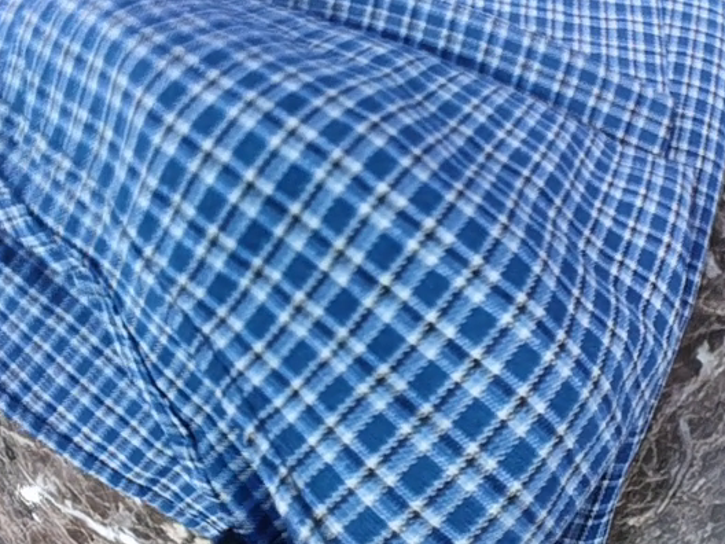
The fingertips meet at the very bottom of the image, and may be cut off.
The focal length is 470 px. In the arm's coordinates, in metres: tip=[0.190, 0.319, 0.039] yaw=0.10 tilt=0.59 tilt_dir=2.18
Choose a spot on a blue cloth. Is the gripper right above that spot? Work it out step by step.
Blue cloth: pixel (323, 254)
Where the gripper would land: (375, 493)
Offset right in the picture ≈ 0.005 m, ignoring height (the point only appears left of the landing spot because of the viewpoint)
Offset up in the picture ≈ 0.058 m
Picture right, in the arm's axes = (cos(yaw), sin(yaw)) = (cos(0.10), sin(0.10)) = (0.995, 0.100)
Picture up, in the arm's axes = (-sin(yaw), cos(yaw)) = (-0.100, 0.995)
Move = offset right * picture right + offset up * picture up = 0.005 * (0.995, 0.100) + 0.058 * (-0.100, 0.995) = (-0.001, 0.058) m
Goal = tip + move = (0.190, 0.319) + (-0.001, 0.058) = (0.189, 0.377) m
Distance to move = sqrt((-0.001)^2 + 0.058^2) = 0.058 m
Lined up (within 0.02 m)? 0.058 >= 0.02, so no
